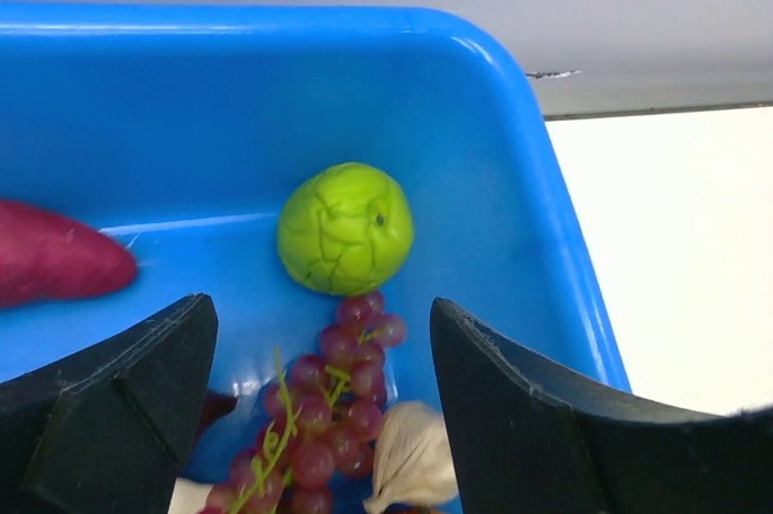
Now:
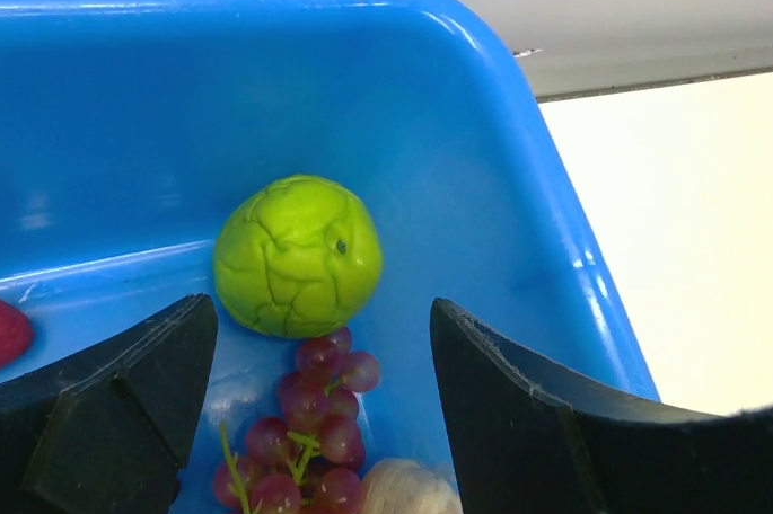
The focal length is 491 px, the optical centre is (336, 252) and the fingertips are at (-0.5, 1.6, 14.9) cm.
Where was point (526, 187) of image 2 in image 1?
[525, 178]
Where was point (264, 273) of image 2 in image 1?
[317, 235]
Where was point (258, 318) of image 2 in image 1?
[310, 273]
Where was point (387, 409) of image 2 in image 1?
[408, 364]
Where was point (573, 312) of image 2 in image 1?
[554, 273]
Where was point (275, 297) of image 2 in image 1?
[325, 254]
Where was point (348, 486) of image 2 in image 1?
[370, 415]
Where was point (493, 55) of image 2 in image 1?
[509, 76]
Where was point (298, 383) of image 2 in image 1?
[337, 331]
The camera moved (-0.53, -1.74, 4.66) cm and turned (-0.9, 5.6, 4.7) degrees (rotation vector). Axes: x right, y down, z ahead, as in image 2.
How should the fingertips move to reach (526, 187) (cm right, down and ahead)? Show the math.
Same point in image 1: (525, 178)
Lens distortion: small
Corrected for the turn = (525, 178) rotated by (0.9, -5.6, -4.7) degrees = (465, 160)
Disparity in x = 465 - 526 = -61 px
Pixels from centre = 465 - 336 = 129 px
Depth = (focal length * move right - pixels from centre * move ahead) / disparity = (491 * (-0.53) - 129 * 4.66) / (-61) = (-260.23 - 601.14) / (-61) = -861.37 / (-61) = 14.1 cm
Right of the camera = (x - centre x) * depth / focal length = (526 - 336) * 14.1 / 491 = 5.5 cm
Down from the camera = (y - centre y) * depth / focal length = (187 - 252) * 14.1 / 491 = -1.9 cm
Offset = (right, down, depth) - fingertips = (5.5, -1.9, 14.1) - (-0.5, 1.6, 14.9) = (6.0, -3.5, -0.8) cm
Is that point where the fingertips would close? no
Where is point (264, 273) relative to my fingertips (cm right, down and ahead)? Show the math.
Same point in image 1: (317, 235)
Lens distortion: small
Corrected for the turn = (317, 235) rotated by (0.9, -5.6, -4.7) degrees = (267, 231)
Disparity in y = 231 - 273 = -42 px
Pixels from centre = 231 - 252 = -21 px
Depth = (focal length * move down - pixels from centre * move ahead) / disparity = (491 * (-1.74) - (-21) * 4.66) / (-42) = (-854.34 - (-97.86)) / (-42) = -756.48 / (-42) = 18.0 cm
Right of the camera = (x - centre x) * depth / focal length = (264 - 336) * 18.0 / 491 = -2.6 cm
Down from the camera = (y - centre y) * depth / focal length = (273 - 252) * 18.0 / 491 = 0.8 cm
Offset = (right, down, depth) - fingertips = (-2.6, 0.8, 18.0) - (-0.5, 1.6, 14.9) = (-2.1, -0.8, 3.1) cm
Is that point where the fingertips would close? no
